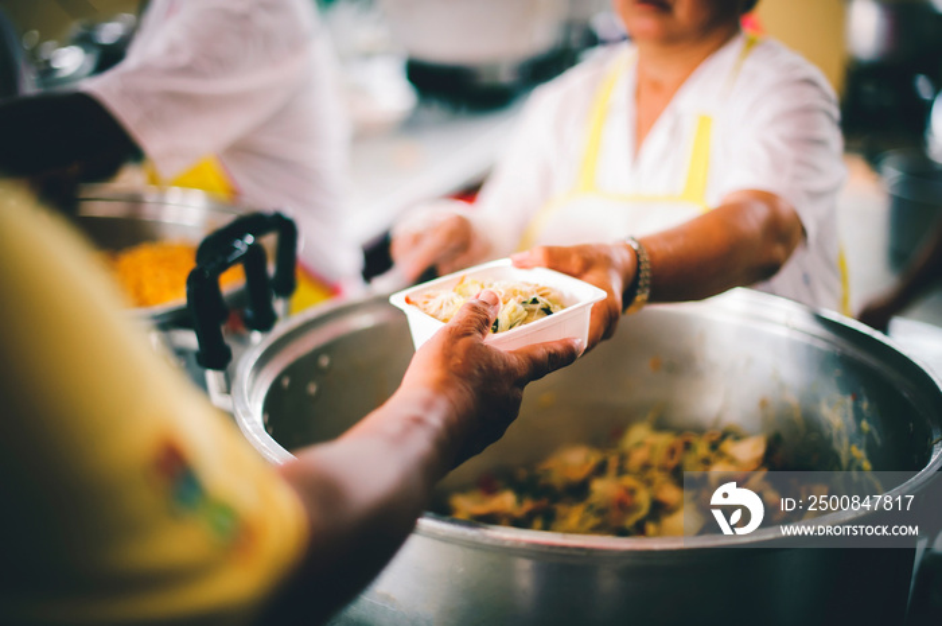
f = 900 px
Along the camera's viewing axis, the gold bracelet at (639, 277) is 78.5cm out.
